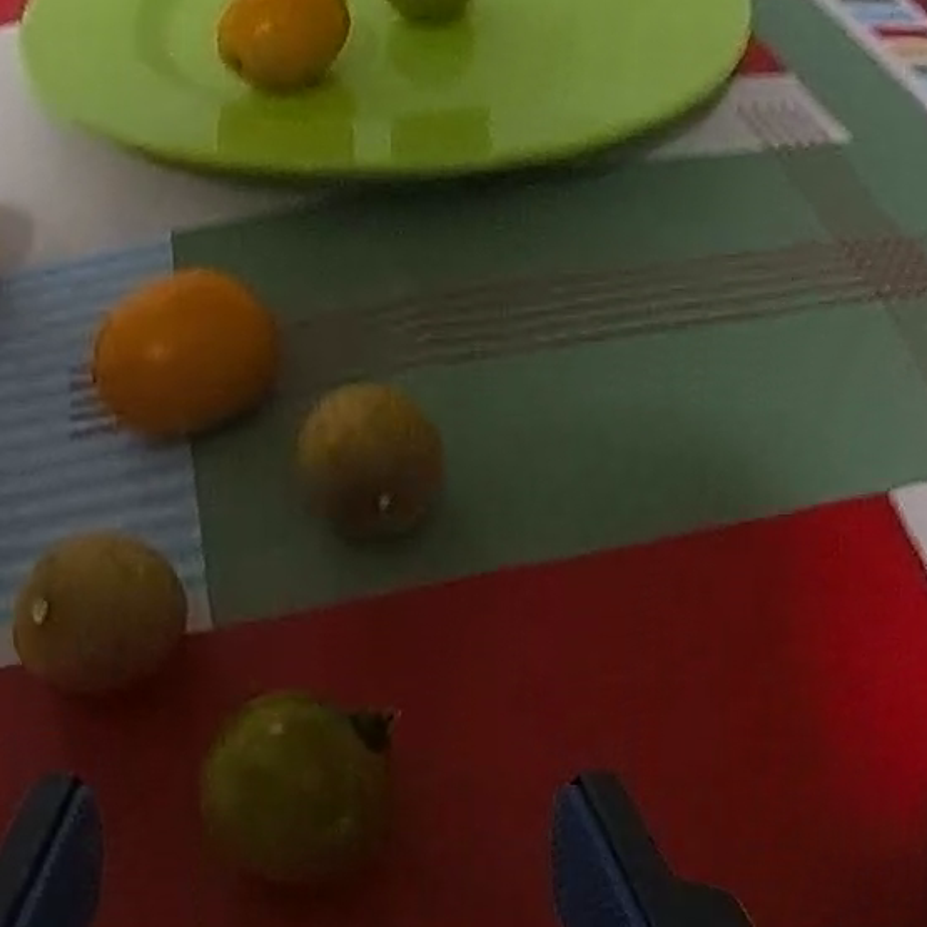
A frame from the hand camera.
How wide does the hand have to open to take the green fruit near (296, 789)? Reply in plain English. Answer: Side to side, the width of the green fruit near (296, 789) is about 2.6 centimetres.
Set the gripper width for the larger orange near (186, 353): how wide is it? Reply in plain English. Answer: The larger orange near (186, 353) measures 3.5 centimetres across.
Tell me: the larger orange near (186, 353) or the green fruit near (296, 789), which is nearer the camera? Reply in plain English. Answer: From the camera's viewpoint, the closer of the larger orange near (186, 353) and the green fruit near (296, 789) is the green fruit.
